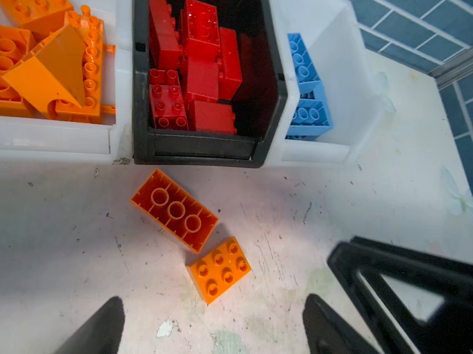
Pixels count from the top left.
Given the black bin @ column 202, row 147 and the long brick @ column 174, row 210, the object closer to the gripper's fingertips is the long brick.
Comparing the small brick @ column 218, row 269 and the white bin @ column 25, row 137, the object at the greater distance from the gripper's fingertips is the white bin.
